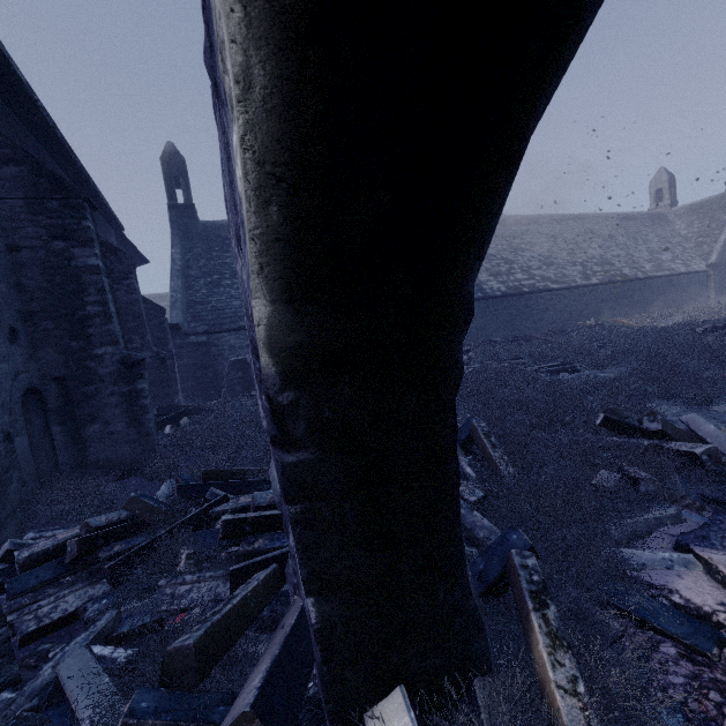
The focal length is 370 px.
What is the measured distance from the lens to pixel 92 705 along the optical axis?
7.15 feet

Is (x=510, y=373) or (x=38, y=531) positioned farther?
(x=510, y=373)

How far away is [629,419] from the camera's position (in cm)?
566

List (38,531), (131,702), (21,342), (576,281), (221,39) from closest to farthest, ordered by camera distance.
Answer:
(221,39) < (131,702) < (38,531) < (21,342) < (576,281)

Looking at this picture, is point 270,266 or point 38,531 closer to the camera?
point 270,266

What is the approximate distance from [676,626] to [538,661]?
109cm

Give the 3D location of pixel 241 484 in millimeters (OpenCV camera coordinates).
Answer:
(-1565, 1565, 4775)

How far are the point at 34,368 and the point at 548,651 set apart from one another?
25.8ft

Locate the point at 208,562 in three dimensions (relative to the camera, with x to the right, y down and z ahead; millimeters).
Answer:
(-1467, 1893, 3509)

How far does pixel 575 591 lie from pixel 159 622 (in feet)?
10.3

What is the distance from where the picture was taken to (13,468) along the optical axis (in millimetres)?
5097

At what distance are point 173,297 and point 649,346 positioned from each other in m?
17.6

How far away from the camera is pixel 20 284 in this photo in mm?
6129

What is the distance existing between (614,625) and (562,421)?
373cm

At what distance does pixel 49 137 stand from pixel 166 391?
6454mm

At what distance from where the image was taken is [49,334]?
6312 mm

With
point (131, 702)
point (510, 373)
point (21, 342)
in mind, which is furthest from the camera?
point (510, 373)

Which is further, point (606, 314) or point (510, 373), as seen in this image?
point (606, 314)

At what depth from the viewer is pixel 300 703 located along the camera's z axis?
67.6 inches

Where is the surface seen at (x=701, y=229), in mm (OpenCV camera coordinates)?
(27746, -10983, 30175)

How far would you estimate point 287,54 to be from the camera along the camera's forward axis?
787 millimetres

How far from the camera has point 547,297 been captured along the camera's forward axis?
70.9 ft

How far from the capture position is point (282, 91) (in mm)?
845
